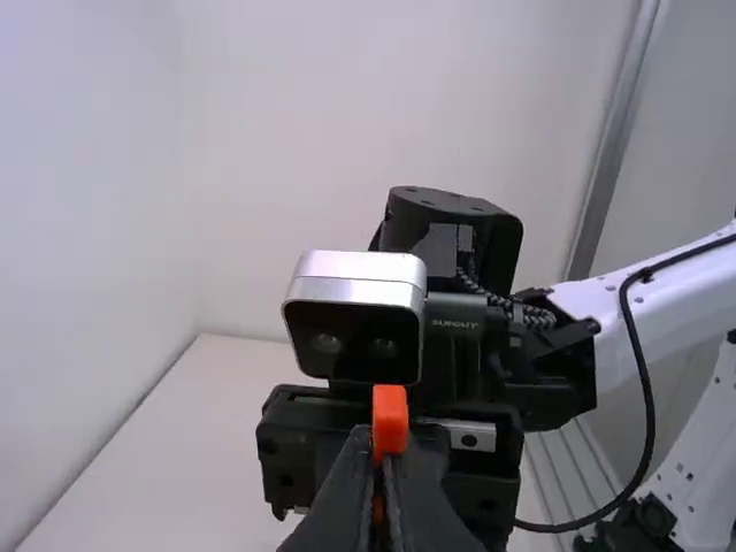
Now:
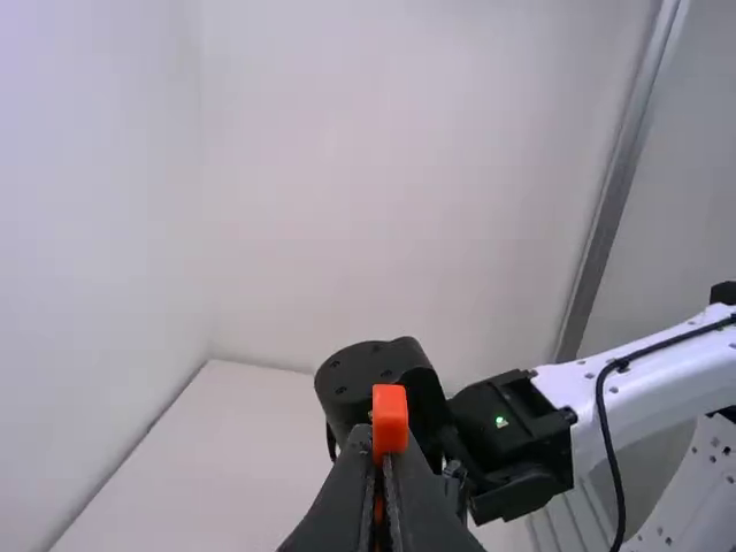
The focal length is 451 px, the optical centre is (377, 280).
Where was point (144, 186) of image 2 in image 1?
[114, 146]
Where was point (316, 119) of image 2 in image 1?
[297, 72]
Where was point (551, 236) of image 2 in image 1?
[549, 188]
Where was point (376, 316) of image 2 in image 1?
hidden
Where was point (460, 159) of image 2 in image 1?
[451, 109]
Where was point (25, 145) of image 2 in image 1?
out of view
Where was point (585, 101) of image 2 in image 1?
[582, 41]
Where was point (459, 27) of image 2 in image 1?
out of view
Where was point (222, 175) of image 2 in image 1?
[200, 138]
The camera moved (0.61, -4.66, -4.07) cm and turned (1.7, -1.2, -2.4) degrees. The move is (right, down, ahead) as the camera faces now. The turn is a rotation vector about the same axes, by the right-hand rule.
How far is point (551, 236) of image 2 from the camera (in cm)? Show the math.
Match in image 1: (549, 188)
Lens distortion: small
Corrected for the turn = (549, 188) rotated by (-1.7, 1.2, 2.4) degrees = (562, 209)
Shift in y = 209 - 236 = -27 px
Pixels from centre = 209 - 280 = -71 px
Depth = (focal length × move down - pixels from centre × move ahead) / shift = (451 × (-4.66) - (-71) × (-4.07)) / (-27) = (-2101.66 - 288.97) / (-27) = -2390.63 / (-27) = 88.5 cm
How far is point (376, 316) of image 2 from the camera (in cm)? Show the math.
Match in image 1: hidden, so can't triangulate
Estimated depth ≈ 98.2 cm
